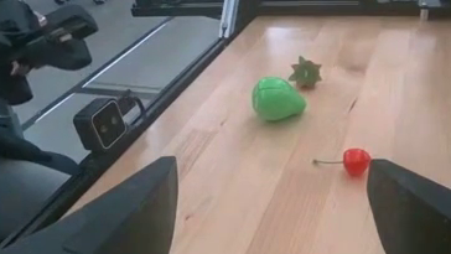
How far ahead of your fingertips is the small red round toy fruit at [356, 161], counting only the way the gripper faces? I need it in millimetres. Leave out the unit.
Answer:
227
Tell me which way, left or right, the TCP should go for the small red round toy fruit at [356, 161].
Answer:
right
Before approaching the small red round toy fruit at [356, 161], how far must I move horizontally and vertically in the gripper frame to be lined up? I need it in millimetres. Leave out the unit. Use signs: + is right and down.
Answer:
96, 108
